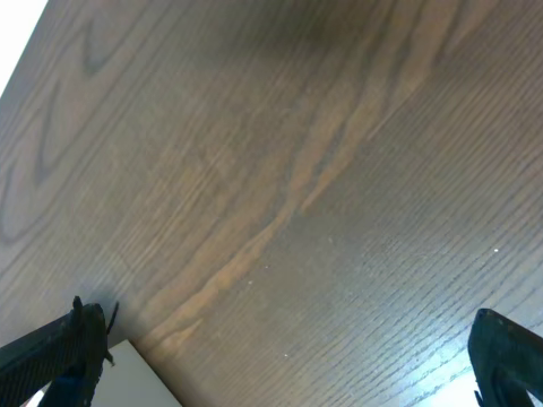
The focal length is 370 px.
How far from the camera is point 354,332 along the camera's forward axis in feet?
0.93

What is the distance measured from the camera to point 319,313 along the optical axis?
0.960 ft

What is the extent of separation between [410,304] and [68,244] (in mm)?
352

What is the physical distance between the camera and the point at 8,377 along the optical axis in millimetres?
66

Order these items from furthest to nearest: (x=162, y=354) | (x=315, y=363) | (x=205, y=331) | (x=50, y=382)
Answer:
(x=162, y=354) > (x=205, y=331) > (x=315, y=363) > (x=50, y=382)

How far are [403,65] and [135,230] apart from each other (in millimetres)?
281

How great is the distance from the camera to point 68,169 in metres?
0.40

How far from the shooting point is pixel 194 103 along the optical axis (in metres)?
0.33

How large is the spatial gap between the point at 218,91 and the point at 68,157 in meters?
0.19

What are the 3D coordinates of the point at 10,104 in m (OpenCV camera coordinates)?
(-0.296, -0.113, 0.426)

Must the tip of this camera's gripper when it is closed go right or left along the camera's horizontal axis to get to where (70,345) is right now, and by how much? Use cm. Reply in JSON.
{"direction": "left", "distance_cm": 4.8}

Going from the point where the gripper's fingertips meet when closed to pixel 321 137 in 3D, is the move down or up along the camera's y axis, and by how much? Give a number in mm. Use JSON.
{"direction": "up", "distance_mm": 85}

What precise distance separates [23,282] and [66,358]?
0.44 metres

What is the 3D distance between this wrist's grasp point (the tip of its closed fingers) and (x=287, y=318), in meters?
0.22

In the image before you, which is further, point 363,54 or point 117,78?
point 117,78

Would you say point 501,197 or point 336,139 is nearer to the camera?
point 501,197

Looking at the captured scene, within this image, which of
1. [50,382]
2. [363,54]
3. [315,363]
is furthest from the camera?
[315,363]

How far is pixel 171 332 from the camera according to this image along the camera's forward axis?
14.04 inches

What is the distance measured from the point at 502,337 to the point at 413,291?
19.1 cm

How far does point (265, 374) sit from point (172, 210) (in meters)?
0.17

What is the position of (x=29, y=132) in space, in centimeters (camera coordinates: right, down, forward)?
(-26.8, -7.9, 41.7)

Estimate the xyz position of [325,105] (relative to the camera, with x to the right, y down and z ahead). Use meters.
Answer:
(0.041, -0.074, 0.277)

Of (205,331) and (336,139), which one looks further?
(205,331)

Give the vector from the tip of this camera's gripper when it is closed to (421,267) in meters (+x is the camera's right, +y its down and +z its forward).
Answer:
(0.103, 0.011, 0.163)

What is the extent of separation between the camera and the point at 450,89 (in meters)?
0.24

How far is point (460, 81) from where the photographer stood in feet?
0.78

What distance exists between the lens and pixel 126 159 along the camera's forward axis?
36.3 centimetres
